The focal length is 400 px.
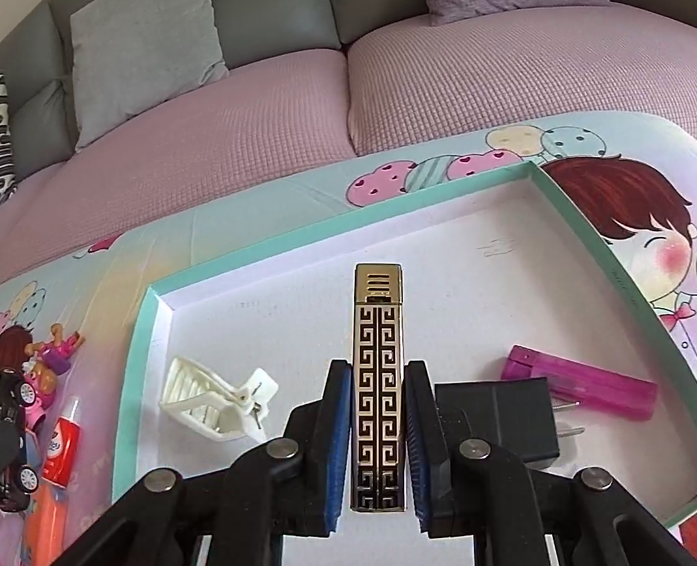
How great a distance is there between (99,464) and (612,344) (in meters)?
0.329

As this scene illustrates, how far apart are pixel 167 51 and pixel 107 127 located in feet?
0.688

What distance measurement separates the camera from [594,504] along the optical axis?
2.17 inches

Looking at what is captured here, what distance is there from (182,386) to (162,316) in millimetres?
111

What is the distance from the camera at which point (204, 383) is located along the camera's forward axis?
18.2 centimetres

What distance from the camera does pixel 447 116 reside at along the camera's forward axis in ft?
1.317

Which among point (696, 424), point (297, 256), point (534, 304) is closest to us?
point (696, 424)

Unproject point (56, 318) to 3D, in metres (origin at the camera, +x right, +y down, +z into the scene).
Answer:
(-0.305, 0.039, 0.336)

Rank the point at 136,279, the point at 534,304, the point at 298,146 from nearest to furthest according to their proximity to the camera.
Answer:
the point at 534,304 → the point at 136,279 → the point at 298,146

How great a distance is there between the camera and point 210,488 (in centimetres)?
6.9

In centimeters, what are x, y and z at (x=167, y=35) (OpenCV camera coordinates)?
(-38.3, -50.5, 65.4)

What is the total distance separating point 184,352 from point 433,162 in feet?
0.797

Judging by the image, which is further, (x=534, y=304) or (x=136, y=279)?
(x=136, y=279)

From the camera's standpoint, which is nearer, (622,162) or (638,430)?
(638,430)

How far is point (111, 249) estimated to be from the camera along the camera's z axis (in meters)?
0.388

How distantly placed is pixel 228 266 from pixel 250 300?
0.029 metres

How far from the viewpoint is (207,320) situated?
0.272 m

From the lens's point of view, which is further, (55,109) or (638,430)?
(55,109)

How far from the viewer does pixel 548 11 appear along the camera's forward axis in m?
0.551

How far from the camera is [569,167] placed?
26.5 centimetres

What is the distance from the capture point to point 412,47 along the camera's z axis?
543 mm

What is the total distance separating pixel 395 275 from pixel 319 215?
193 mm

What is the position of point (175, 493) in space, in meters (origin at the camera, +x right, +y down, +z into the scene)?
(-0.033, 0.040, 0.064)
